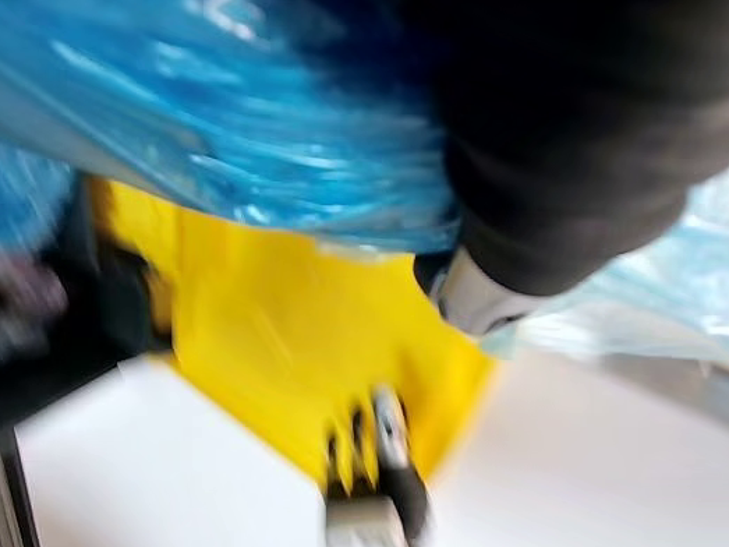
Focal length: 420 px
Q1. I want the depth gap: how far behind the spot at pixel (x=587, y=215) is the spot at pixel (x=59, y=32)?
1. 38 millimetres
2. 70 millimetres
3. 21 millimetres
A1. 3

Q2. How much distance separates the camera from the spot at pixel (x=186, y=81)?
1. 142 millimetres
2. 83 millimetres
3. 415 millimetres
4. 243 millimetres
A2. 2

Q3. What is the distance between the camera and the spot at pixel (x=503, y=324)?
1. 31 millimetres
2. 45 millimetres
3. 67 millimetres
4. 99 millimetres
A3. 4

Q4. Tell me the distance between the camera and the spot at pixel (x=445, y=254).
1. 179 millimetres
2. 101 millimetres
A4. 2

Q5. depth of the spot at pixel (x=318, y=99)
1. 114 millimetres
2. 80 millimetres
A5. 2

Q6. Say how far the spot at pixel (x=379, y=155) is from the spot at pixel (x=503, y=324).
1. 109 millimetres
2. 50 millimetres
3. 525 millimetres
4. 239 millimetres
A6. 2

